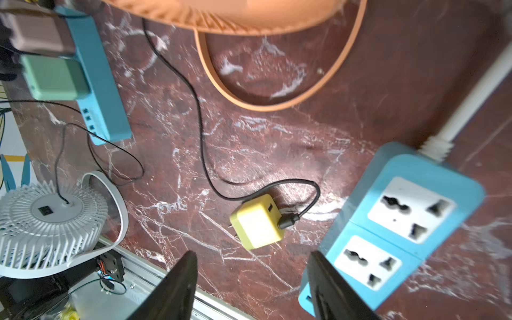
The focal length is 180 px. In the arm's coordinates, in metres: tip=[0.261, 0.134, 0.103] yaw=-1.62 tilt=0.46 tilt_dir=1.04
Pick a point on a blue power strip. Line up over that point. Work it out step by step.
Blue power strip: pixel (399, 219)
Spot straight below the gripper: (292, 189)
Offset right in the picture: about 0.078 m
Offset up in the picture: about 0.008 m (measured parallel to the ground, though from here the point appears below the landing spot)
Picture right, in the arm's axes = (cos(yaw), sin(yaw)) = (cos(-1.62), sin(-1.62)) = (-0.049, -0.999)
Picture up, in the arm's axes = (-sin(yaw), cos(yaw)) = (0.999, -0.049)
Move = offset right * picture right + offset up * picture up = 0.078 * (-0.049, -0.999) + 0.008 * (0.999, -0.049) = (0.004, -0.078) m
New position = tip + move = (0.261, 0.134) + (0.004, -0.078) = (0.265, 0.056) m
Length of the move = sqrt(0.004^2 + (-0.078)^2) = 0.078 m
Lined up before moving (within 0.02 m)? 0.078 >= 0.02, so no
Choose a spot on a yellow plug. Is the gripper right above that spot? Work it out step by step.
Yellow plug: pixel (258, 222)
Spot straight below the gripper: (292, 189)
Offset right in the picture: about -0.027 m
Offset up in the picture: about -0.026 m
Picture right, in the arm's axes = (cos(yaw), sin(yaw)) = (cos(-1.62), sin(-1.62)) = (-0.049, -0.999)
Picture up, in the arm's axes = (-sin(yaw), cos(yaw)) = (0.999, -0.049)
Move = offset right * picture right + offset up * picture up = -0.027 * (-0.049, -0.999) + (-0.026) * (0.999, -0.049) = (-0.025, 0.028) m
New position = tip + move = (0.261, 0.134) + (-0.025, 0.028) = (0.236, 0.162) m
Length of the move = sqrt((-0.025)^2 + 0.028^2) = 0.038 m
Lined up (within 0.02 m)? 0.038 >= 0.02, so no
